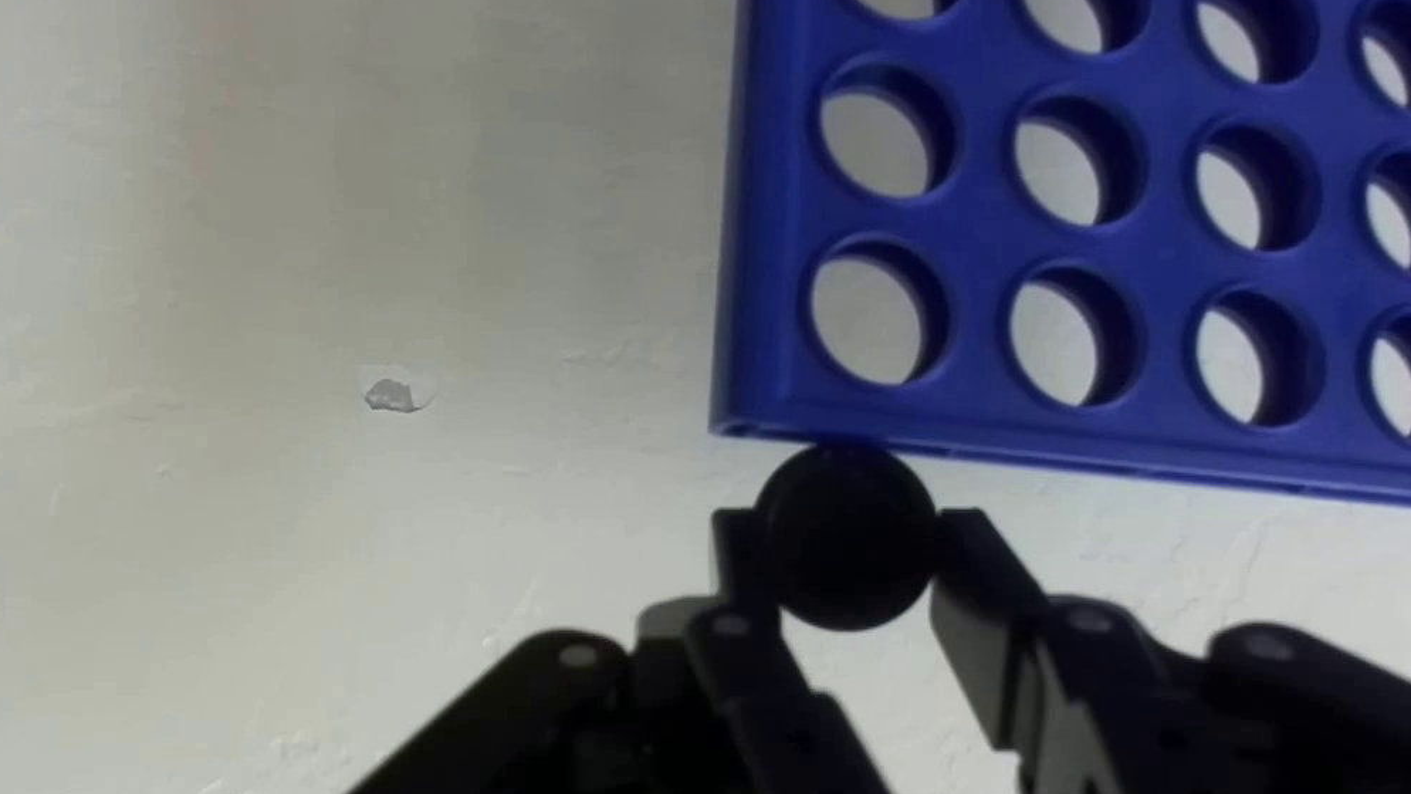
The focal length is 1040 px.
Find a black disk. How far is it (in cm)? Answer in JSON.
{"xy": [848, 537], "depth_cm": 16.5}
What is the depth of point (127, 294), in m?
0.257
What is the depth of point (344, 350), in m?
0.267
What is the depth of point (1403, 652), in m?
0.339
